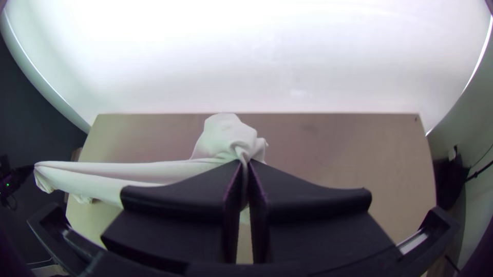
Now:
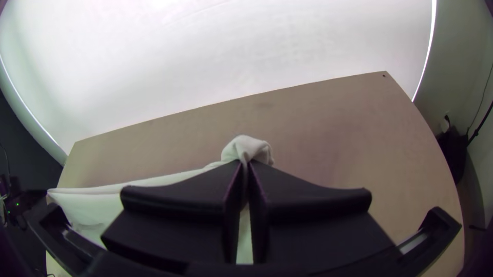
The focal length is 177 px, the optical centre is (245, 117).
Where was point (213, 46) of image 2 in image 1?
[270, 59]
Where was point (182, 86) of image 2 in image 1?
[228, 88]
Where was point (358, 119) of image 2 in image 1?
[382, 161]
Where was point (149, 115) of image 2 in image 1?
[186, 106]
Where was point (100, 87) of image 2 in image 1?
[132, 74]
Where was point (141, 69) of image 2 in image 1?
[184, 65]
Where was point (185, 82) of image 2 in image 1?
[231, 85]
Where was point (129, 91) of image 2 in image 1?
[166, 82]
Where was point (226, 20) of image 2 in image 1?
[291, 38]
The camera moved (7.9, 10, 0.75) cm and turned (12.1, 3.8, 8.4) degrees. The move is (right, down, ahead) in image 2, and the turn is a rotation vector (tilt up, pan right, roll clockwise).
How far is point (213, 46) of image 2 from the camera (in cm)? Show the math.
Same point in image 1: (270, 59)
Lens distortion: too large to triangulate
Depth by eye ≈ 33.4 cm
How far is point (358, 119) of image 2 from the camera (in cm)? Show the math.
Same point in image 1: (382, 161)
Lens distortion: too large to triangulate
Depth by eye ≈ 25.5 cm
